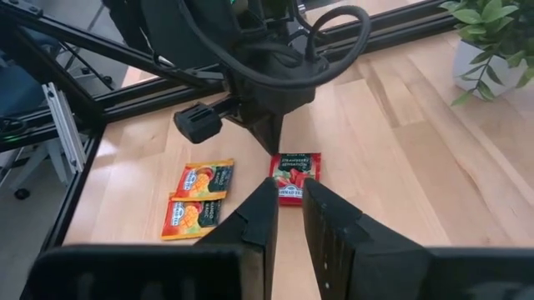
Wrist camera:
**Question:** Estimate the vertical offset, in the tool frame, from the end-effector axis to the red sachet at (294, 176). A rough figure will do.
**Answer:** For the arm to point straight at the red sachet at (294, 176), its up/down shift in the end effector's frame is 4 inches down.

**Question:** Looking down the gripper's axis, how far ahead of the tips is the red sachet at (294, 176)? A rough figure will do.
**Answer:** Measured along the approach axis, the fingertips are short of the red sachet at (294, 176) by 8 inches.

